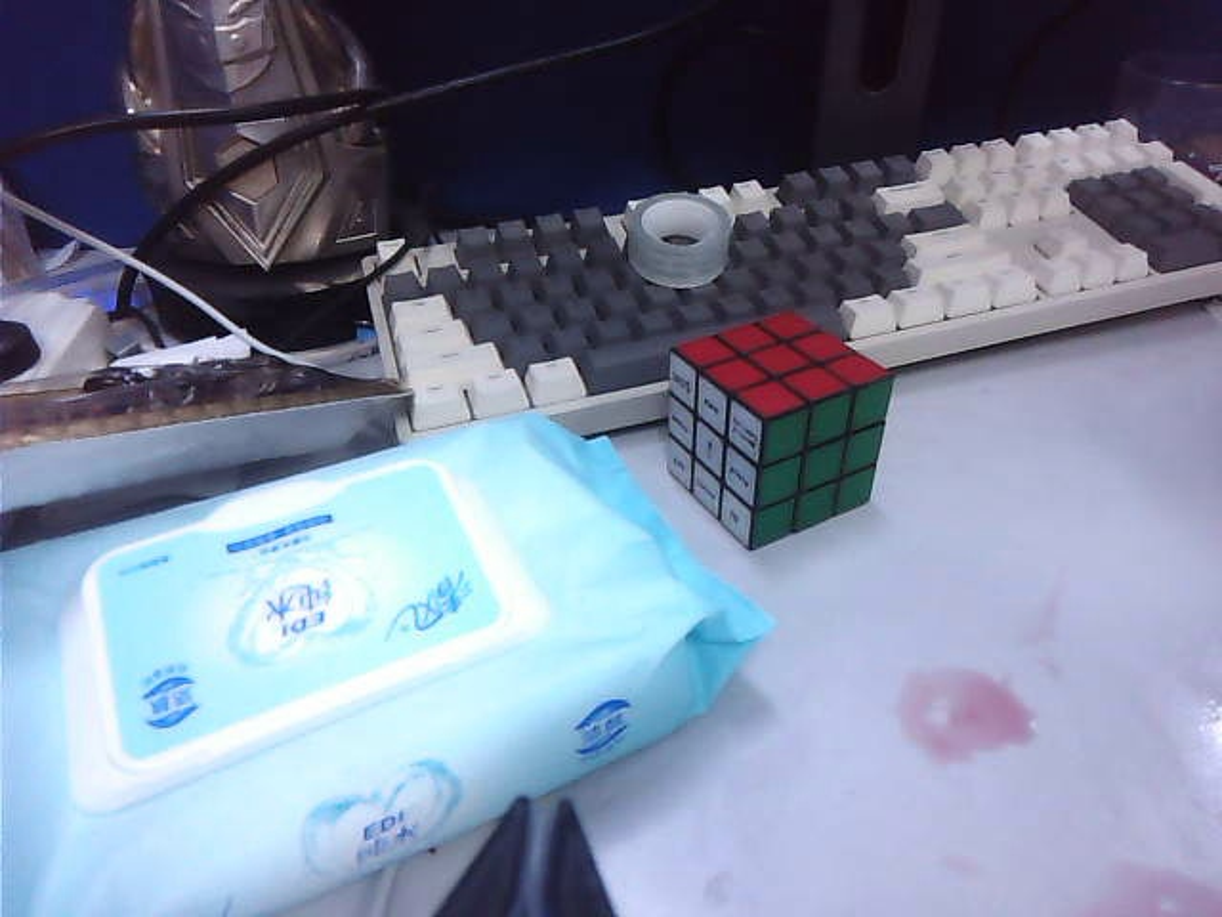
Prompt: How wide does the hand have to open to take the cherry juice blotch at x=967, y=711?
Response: 3.7cm

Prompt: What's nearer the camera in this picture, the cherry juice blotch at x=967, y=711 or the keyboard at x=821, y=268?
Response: the cherry juice blotch

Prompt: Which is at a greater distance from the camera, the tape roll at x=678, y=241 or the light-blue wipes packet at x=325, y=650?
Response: the tape roll

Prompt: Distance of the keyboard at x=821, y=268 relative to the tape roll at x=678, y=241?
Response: 6.8cm

